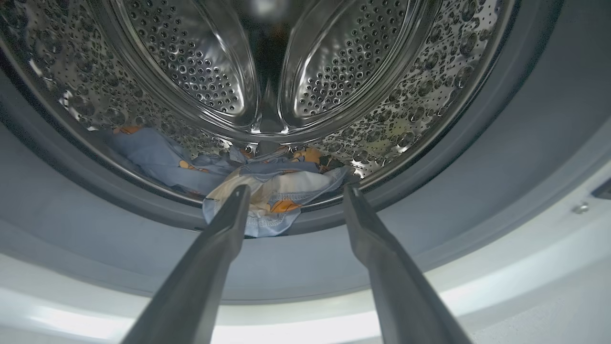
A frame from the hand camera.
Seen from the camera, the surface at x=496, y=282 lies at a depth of 7.0 in.
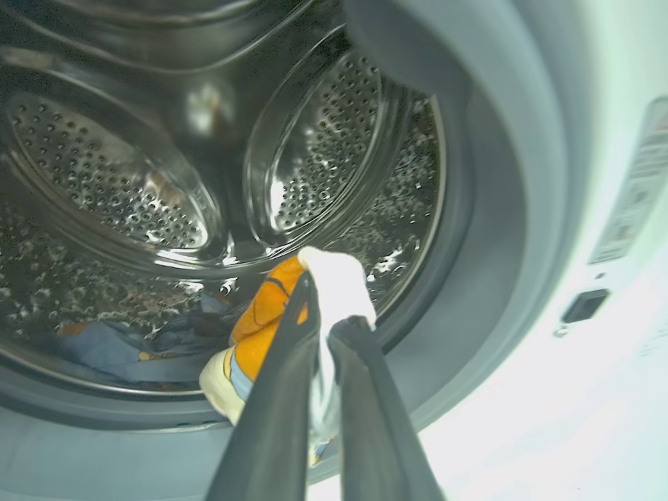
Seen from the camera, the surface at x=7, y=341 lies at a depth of 9.3 in.
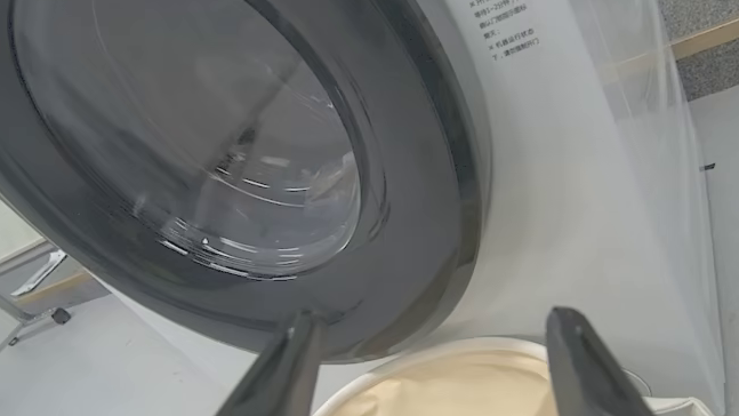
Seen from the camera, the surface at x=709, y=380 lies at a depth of 17.8 in.
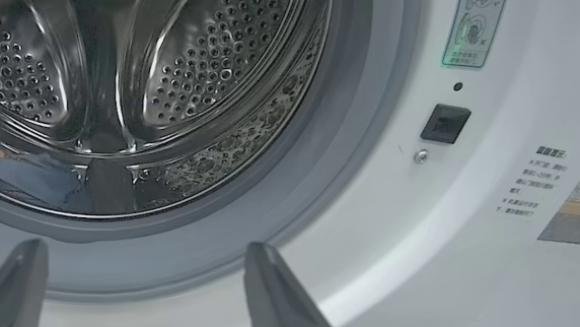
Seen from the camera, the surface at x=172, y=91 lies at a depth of 23.6 in.
